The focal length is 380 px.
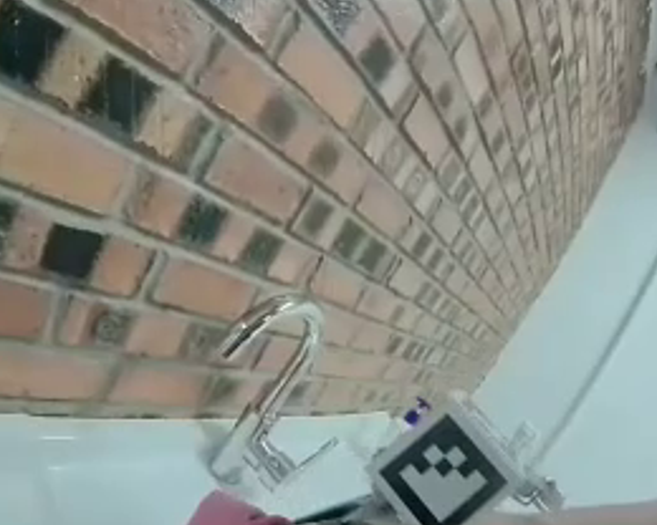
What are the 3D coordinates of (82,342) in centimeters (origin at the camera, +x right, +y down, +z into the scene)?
(-22.6, 6.5, 31.1)

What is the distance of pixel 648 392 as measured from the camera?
3.870 ft

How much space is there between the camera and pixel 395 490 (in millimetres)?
181

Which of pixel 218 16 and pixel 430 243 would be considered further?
pixel 430 243

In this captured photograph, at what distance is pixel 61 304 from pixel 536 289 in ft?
5.22

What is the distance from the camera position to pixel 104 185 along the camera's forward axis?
0.913 feet

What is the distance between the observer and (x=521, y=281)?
3.973 ft

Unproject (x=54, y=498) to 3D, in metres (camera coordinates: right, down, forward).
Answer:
(-0.257, 0.203, 0.265)

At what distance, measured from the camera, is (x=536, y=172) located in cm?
85.5

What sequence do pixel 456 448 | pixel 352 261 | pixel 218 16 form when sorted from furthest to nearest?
pixel 352 261
pixel 218 16
pixel 456 448

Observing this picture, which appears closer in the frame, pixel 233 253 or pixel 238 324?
pixel 238 324

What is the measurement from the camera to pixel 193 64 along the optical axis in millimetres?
284

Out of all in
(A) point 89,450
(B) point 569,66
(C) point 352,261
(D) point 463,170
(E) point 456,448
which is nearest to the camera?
(E) point 456,448

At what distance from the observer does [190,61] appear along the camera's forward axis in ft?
0.93

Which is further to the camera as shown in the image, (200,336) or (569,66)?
(569,66)

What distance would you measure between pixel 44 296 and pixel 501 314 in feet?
4.17

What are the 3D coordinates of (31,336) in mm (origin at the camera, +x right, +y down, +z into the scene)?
(-252, 54, 276)

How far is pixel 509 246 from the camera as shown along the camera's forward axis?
3.129ft

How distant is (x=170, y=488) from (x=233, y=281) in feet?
0.80

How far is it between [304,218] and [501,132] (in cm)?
44.1

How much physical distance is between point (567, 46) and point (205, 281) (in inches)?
33.00

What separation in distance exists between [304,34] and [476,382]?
1497mm

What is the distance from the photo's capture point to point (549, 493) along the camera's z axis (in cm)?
103.0
